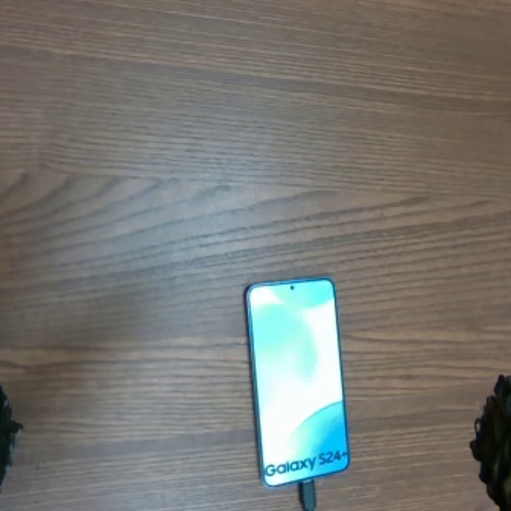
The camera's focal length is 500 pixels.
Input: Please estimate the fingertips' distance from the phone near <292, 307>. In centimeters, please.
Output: It's 30.3 cm.
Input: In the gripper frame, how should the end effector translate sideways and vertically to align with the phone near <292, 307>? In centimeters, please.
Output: Move 3.1 cm right and 15.2 cm down.
